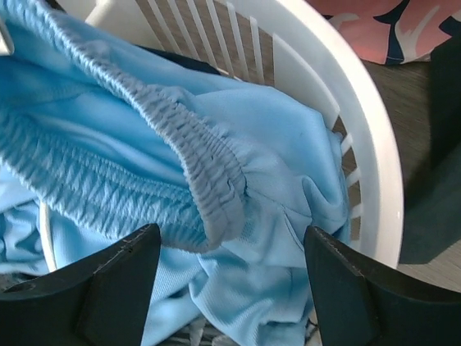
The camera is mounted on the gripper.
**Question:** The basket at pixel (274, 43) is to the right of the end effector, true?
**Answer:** Yes

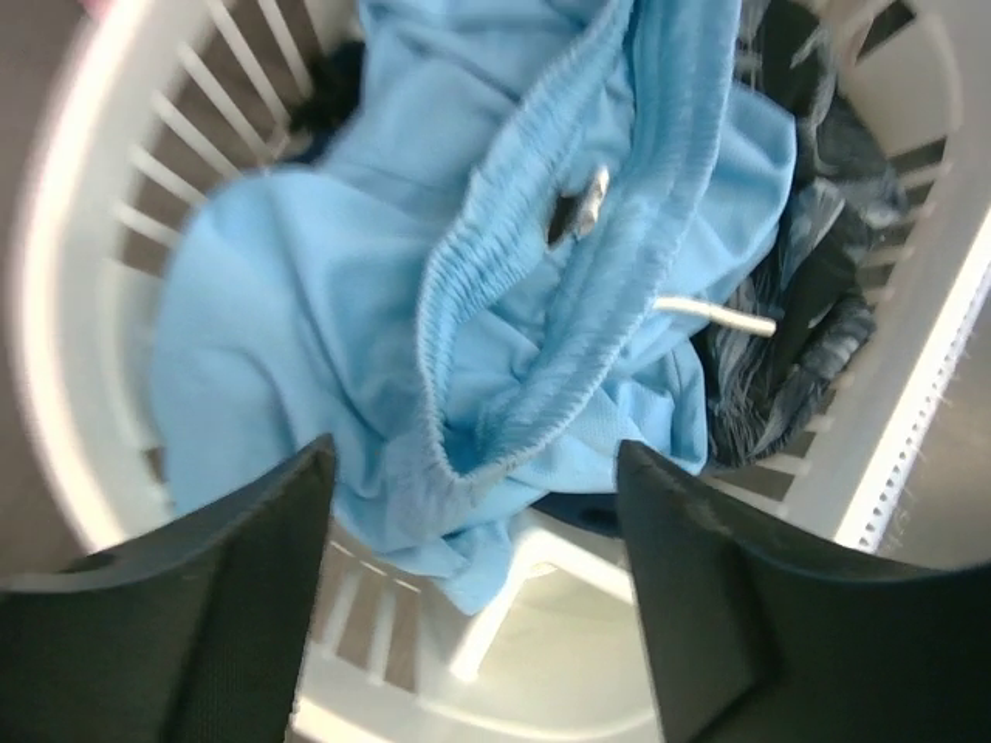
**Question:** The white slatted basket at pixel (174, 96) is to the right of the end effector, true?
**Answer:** No

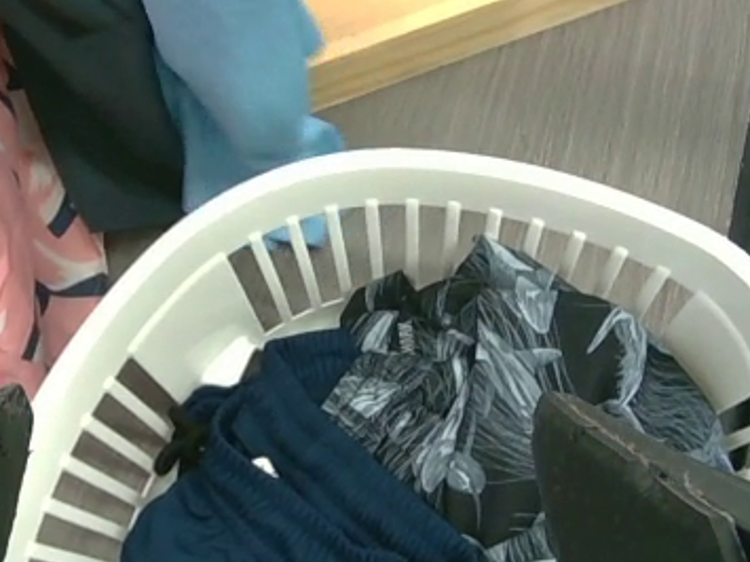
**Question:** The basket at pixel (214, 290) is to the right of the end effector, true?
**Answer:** No

